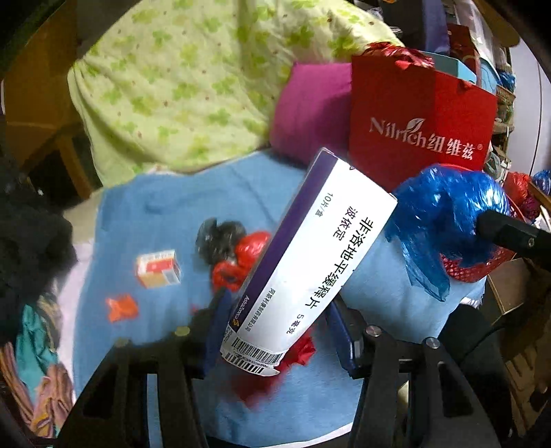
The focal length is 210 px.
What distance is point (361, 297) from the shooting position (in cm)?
28.2

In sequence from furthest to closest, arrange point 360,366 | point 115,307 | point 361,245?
point 115,307 → point 361,245 → point 360,366

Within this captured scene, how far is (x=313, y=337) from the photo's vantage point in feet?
0.831

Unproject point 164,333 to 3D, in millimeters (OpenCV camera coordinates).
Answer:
(-177, 155, 278)

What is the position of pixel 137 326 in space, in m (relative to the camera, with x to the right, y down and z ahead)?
(-0.243, 0.158, 0.289)

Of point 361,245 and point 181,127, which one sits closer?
point 361,245

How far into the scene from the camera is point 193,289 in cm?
34.2

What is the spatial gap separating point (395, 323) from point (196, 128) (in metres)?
0.973

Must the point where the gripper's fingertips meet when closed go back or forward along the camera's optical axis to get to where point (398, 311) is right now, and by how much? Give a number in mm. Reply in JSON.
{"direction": "forward", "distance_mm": 122}

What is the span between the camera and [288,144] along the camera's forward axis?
0.604 metres

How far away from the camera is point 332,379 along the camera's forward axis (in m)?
0.206

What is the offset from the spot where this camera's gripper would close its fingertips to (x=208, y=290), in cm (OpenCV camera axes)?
(-11.2, 5.7, 20.6)

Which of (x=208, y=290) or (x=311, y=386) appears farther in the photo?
(x=208, y=290)

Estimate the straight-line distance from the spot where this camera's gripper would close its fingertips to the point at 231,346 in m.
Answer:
0.044

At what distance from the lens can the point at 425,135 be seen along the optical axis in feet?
0.983

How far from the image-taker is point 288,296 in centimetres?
9.6

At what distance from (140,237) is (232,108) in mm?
713

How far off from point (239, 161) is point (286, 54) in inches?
19.16

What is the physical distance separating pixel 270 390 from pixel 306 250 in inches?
8.51

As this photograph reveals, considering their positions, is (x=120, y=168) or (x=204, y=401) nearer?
(x=204, y=401)

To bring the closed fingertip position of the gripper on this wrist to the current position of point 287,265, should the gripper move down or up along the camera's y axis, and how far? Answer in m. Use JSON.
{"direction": "up", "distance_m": 0.022}

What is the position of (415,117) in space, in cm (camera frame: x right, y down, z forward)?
(26.5, -22.5, 28.7)

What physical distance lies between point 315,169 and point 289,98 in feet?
2.077

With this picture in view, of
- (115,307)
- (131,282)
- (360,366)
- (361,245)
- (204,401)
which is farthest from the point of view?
(131,282)

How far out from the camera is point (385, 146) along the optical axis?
375mm

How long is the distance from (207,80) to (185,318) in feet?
3.219

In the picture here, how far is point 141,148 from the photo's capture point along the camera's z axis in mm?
712
